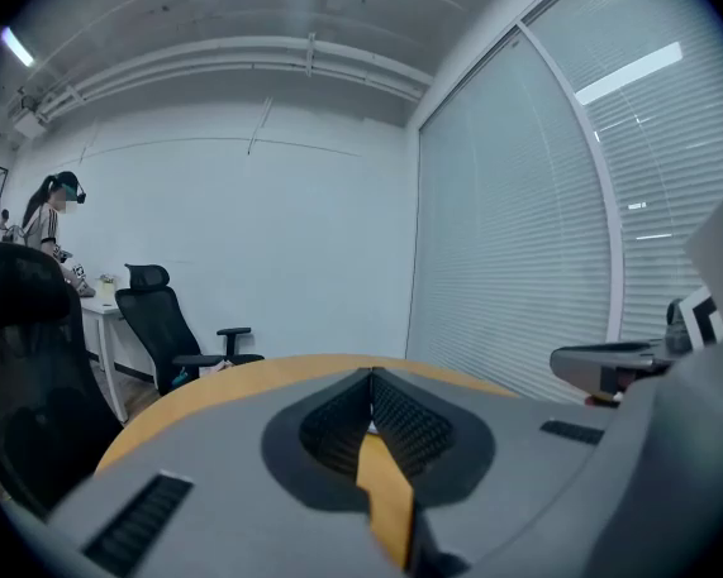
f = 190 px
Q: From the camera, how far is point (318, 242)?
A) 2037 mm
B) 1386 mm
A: B
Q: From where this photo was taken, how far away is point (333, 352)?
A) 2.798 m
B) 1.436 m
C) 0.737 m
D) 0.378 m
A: B
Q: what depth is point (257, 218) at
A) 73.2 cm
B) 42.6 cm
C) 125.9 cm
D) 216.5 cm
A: C
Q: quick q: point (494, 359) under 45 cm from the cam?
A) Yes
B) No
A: B
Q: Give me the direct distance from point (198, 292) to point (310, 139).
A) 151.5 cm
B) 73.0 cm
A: A
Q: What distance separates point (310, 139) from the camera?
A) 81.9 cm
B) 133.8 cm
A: B
